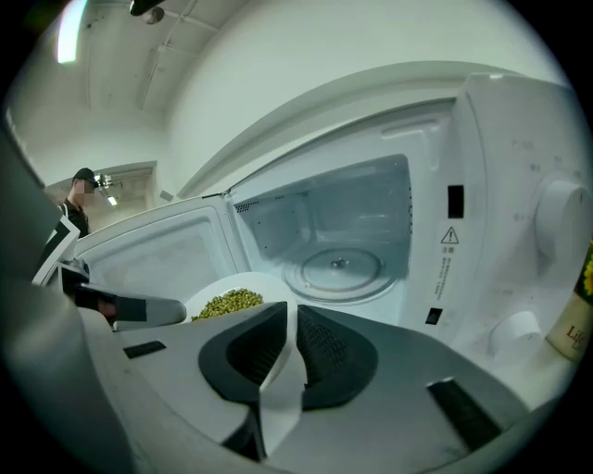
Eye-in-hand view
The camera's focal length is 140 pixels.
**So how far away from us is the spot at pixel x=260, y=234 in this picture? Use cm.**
33.0 cm.

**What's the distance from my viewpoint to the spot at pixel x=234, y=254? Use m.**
0.279 m.

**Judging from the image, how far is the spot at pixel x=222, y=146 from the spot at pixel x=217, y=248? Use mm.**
1029 mm.

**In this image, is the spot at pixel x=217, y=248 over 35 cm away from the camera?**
No.

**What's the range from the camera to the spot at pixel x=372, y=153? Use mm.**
87 mm.

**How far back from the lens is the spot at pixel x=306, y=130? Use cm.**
70.6 cm.

